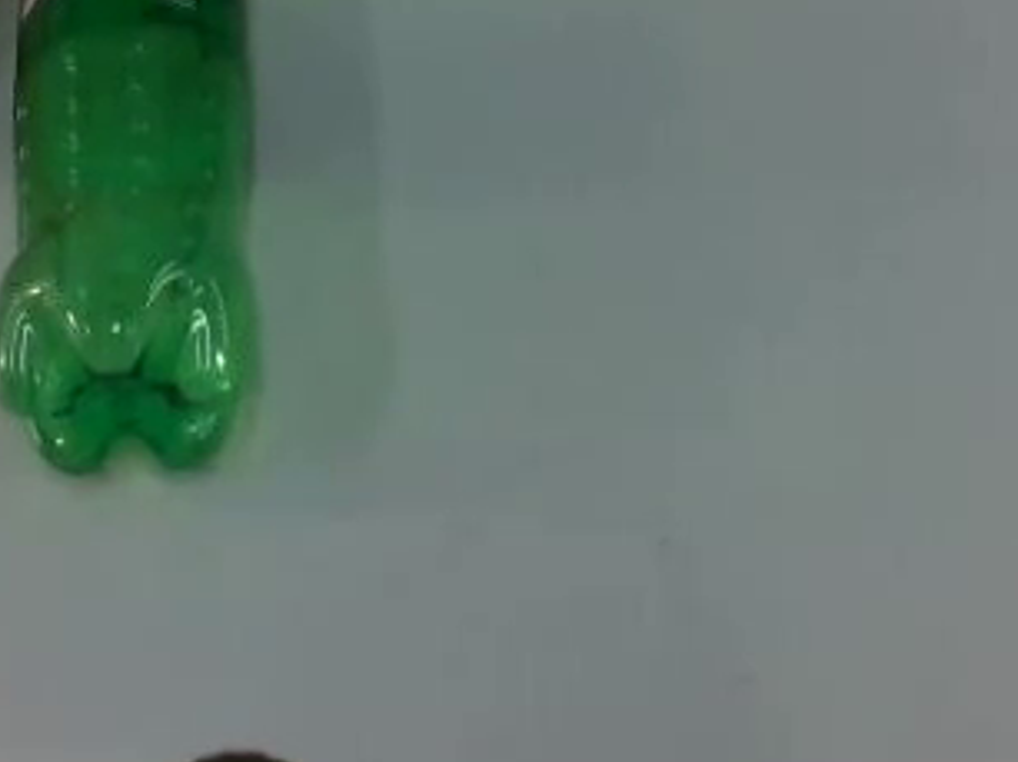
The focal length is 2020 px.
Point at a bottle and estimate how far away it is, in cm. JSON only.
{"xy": [128, 314], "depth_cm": 45.0}
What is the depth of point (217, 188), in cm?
48.2
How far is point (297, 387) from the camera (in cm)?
49.6
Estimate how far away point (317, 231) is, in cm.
52.9
